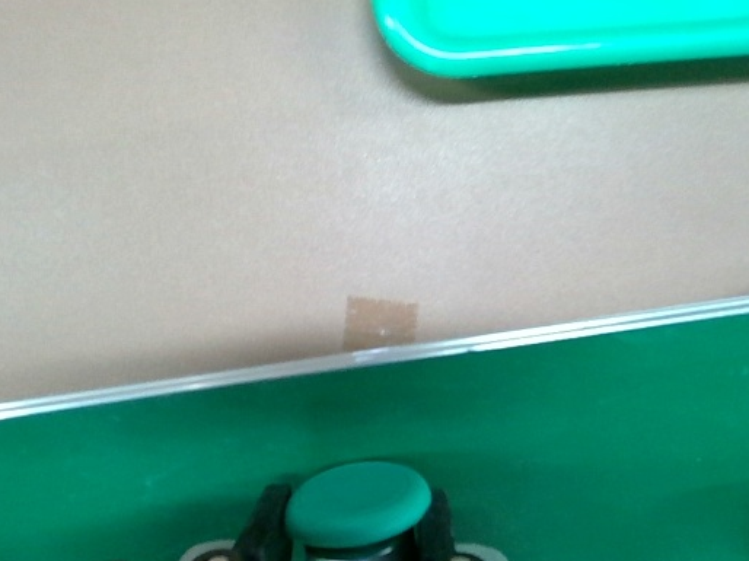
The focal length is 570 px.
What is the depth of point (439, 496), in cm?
15.4
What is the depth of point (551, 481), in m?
0.167
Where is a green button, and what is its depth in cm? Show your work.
Location: (353, 504)
Edges: (285, 516), (430, 492)
Apparent size = √((430 − 285)² + (516 − 492)²) = 147 px
Real size ≈ 3.7 cm
Distance from the camera = focal length × real size / apparent size = 570 × 3.7 / 147 = 14.3 cm
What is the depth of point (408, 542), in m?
0.134
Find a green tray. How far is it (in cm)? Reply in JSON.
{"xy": [621, 449], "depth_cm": 16.6}
